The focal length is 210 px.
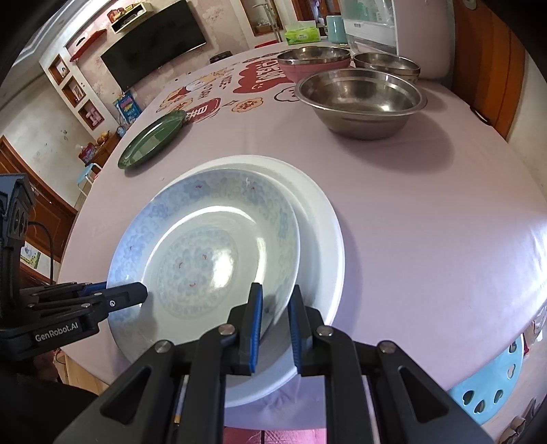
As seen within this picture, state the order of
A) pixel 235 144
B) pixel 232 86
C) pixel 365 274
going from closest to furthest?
pixel 365 274
pixel 235 144
pixel 232 86

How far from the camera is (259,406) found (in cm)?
10.6

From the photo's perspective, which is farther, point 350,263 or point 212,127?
point 212,127

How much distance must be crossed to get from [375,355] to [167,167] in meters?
0.33

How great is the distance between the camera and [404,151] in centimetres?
17.6

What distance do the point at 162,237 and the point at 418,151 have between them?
0.28 m

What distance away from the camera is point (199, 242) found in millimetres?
174

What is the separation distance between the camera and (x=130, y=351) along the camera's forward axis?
4.84 inches

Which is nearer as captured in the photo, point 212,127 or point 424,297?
point 424,297

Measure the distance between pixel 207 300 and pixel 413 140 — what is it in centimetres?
26.2

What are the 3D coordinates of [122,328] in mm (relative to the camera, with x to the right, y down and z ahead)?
(-132, 80, 133)

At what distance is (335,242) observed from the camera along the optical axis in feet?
0.42

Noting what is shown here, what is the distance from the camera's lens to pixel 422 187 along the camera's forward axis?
0.15m

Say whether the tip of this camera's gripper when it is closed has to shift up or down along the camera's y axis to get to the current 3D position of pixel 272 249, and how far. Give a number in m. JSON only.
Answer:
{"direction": "up", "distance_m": 0.027}

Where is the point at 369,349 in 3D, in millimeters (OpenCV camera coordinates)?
(38, 45, 68)

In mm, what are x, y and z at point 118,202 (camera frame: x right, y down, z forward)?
(-264, -56, 280)

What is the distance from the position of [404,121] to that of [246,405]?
277 mm

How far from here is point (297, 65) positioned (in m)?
0.23

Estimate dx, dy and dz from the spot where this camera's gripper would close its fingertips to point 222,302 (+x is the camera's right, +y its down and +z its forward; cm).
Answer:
(-3.9, 1.2, 1.4)

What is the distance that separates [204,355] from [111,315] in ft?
0.47

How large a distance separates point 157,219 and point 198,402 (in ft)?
0.62

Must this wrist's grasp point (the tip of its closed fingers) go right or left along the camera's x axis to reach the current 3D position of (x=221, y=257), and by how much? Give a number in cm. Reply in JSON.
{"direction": "left", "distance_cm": 4.3}

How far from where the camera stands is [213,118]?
12.46 inches

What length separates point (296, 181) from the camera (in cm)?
16.2

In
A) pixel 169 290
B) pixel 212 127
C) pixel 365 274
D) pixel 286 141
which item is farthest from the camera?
pixel 212 127

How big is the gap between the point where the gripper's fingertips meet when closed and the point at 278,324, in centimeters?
2.1

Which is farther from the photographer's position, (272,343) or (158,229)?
(158,229)
